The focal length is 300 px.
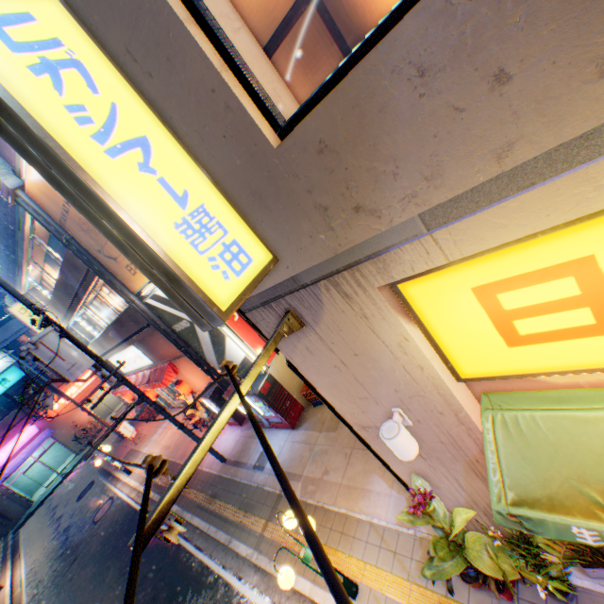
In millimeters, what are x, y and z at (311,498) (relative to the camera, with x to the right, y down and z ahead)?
(265, 5258, 8070)

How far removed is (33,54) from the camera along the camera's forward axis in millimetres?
1934

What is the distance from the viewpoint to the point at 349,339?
3.24m

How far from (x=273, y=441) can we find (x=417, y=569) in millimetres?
6387

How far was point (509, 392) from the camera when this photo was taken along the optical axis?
10.2ft

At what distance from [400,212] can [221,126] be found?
1.47m

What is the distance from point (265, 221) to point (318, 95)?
1044mm

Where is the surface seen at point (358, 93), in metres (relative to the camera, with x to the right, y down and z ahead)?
(0.33, -1.21, 1.75)

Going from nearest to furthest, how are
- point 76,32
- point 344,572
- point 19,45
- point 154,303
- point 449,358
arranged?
1. point 19,45
2. point 76,32
3. point 449,358
4. point 344,572
5. point 154,303

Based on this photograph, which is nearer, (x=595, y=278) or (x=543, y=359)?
(x=595, y=278)

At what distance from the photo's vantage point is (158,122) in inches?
95.0

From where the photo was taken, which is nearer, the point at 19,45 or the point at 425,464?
the point at 19,45

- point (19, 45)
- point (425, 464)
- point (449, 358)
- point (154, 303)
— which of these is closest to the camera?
point (19, 45)

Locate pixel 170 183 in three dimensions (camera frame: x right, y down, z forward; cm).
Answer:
(-102, -92, 235)

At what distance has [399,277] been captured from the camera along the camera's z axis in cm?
245

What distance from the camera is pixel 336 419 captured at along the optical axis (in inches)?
384

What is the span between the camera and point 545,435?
2.76m

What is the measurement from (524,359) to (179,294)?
9.60 ft

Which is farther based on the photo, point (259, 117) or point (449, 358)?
point (449, 358)

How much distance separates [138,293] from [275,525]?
28.1ft

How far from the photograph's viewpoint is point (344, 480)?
7.84m

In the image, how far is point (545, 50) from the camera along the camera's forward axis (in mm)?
1337

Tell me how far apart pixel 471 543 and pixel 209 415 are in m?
11.7
